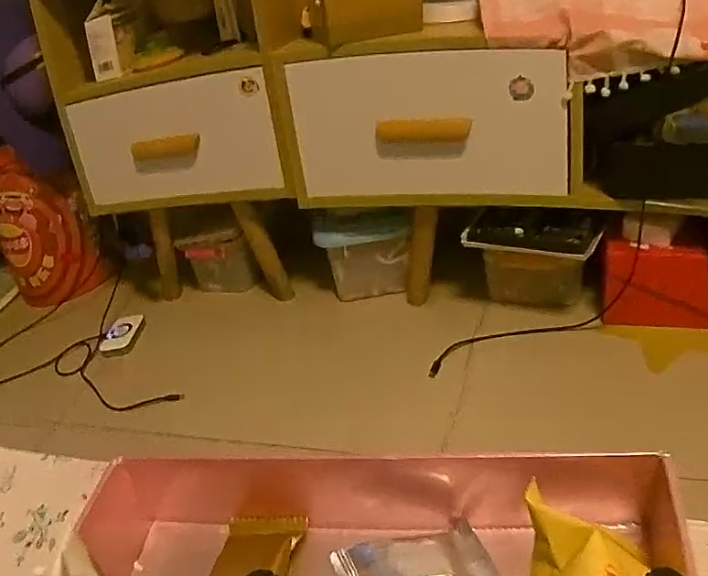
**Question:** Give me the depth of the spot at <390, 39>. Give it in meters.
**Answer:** around 0.837 m

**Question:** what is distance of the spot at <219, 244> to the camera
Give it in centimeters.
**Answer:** around 112.6 cm

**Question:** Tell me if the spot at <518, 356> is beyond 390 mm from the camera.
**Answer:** yes

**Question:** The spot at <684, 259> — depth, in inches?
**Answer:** around 33.5 in

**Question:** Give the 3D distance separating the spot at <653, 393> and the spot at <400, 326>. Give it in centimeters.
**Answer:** around 38.6 cm

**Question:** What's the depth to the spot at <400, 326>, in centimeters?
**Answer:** around 102.0 cm

